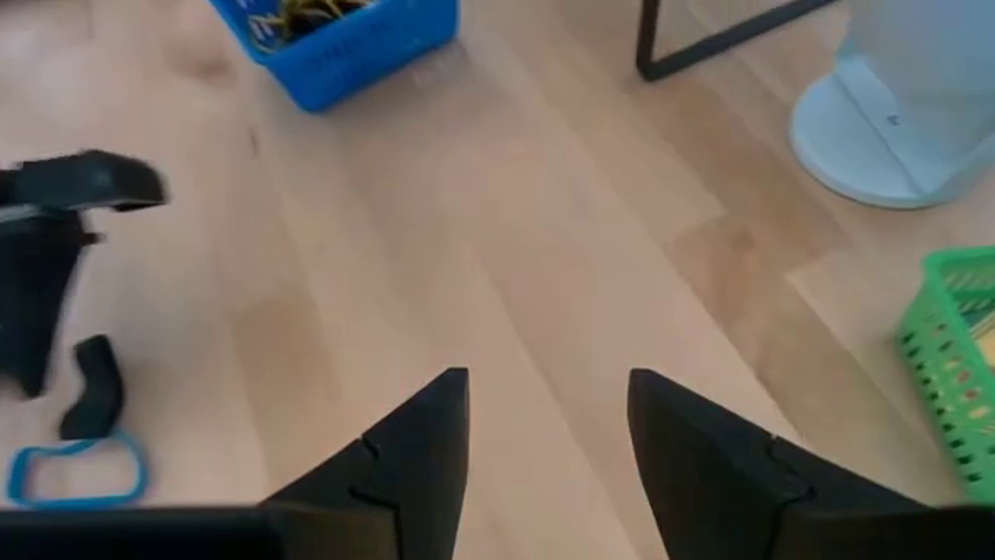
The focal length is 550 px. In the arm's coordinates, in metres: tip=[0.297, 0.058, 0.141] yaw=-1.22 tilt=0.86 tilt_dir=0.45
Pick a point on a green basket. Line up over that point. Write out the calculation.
Green basket: pixel (980, 278)
Where the gripper would land: (568, 505)
Gap right in the image ≈ 0.182 m
Gap up in the image ≈ 0.085 m
Image right, in the arm's axes = (cos(yaw), sin(yaw)) = (cos(-1.22), sin(-1.22)) = (0.344, -0.939)
Image up, in the arm's axes = (-sin(yaw), cos(yaw)) = (0.939, 0.344)
Move = gap right · image right + gap up · image up = 0.182 · (0.344, -0.939) + 0.085 · (0.939, 0.344) = (0.142, -0.142) m
Target = tip + move = (0.297, 0.058) + (0.142, -0.142) = (0.439, -0.084) m
Length of the move = √(0.142² + (-0.142)²) = 0.201 m
Lined up before the move (within 0.02 m)? 0.201 ≥ 0.02, so no
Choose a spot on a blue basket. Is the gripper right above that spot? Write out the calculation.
Blue basket: pixel (336, 59)
Where the gripper would land: (568, 505)
Gap right in the image ≈ -0.136 m
Gap up in the image ≈ 0.267 m
Image right, in the arm's axes = (cos(yaw), sin(yaw)) = (cos(-1.22), sin(-1.22)) = (0.344, -0.939)
Image up, in the arm's axes = (-sin(yaw), cos(yaw)) = (0.939, 0.344)
Move = gap right · image right + gap up · image up = -0.136 · (0.344, -0.939) + 0.267 · (0.939, 0.344) = (0.204, 0.220) m
Target = tip + move = (0.297, 0.058) + (0.204, 0.220) = (0.501, 0.278) m
Length of the move = √(0.204² + 0.220²) = 0.300 m
Lined up (within 0.02 m)? 0.300 ≥ 0.02, so no
